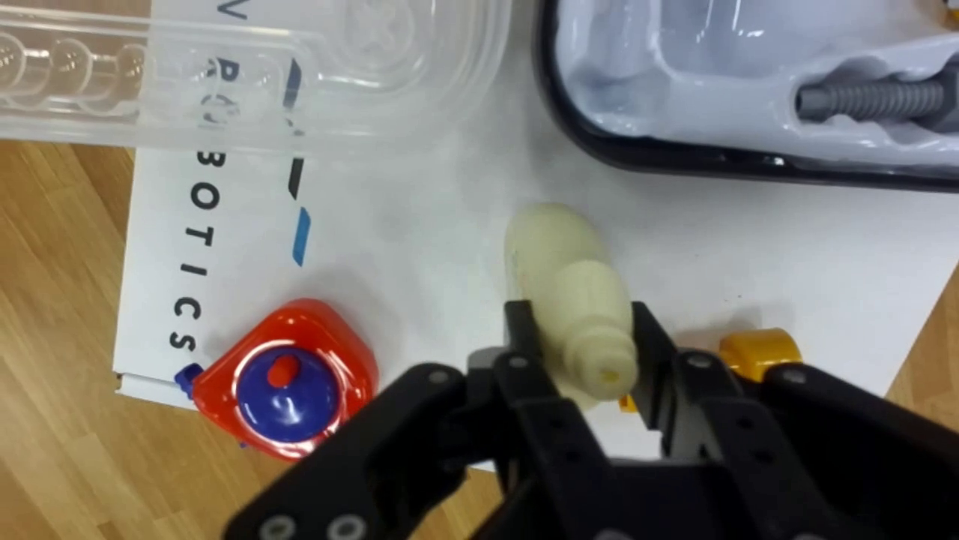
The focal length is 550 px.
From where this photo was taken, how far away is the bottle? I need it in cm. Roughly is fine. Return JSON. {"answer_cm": 15}
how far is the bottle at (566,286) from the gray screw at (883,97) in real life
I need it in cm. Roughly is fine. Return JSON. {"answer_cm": 10}
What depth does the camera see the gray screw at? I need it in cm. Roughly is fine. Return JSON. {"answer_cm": 15}
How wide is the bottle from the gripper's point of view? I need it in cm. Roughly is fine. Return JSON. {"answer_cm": 3}
